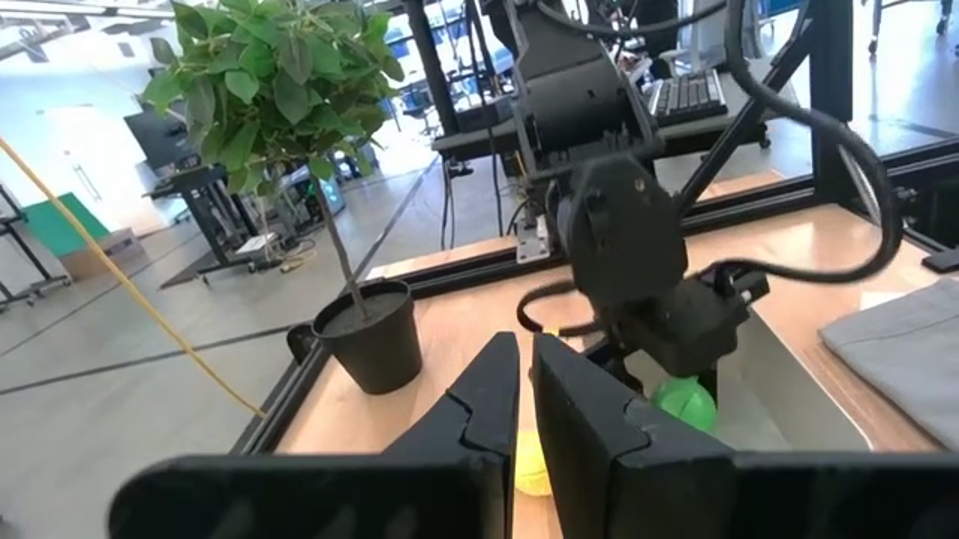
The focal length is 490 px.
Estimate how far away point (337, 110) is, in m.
0.426
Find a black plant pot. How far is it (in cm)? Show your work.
Location: (375, 343)
Opposite edges: (341, 363), (412, 310)
Size in the image = sqrt((412 - 341)**2 + (363 - 310)**2) = 89 px
Physical size ~ 9.7 cm
Distance = focal length * physical size / size in the image = 490 * 9.7 / 89 = 53.4 cm
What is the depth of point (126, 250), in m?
5.452
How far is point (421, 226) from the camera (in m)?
3.854
